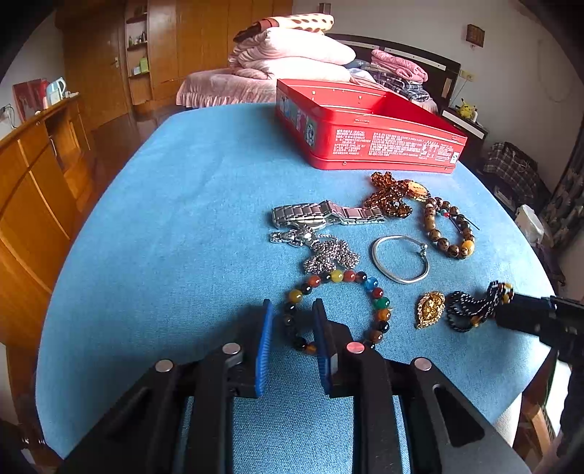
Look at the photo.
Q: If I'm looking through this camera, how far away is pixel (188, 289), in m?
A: 0.13
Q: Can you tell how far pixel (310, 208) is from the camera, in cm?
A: 17
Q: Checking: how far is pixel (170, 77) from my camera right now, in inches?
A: 80
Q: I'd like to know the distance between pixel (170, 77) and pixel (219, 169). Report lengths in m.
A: 3.30
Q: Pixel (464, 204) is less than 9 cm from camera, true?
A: no
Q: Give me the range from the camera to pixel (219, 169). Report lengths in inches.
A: 9
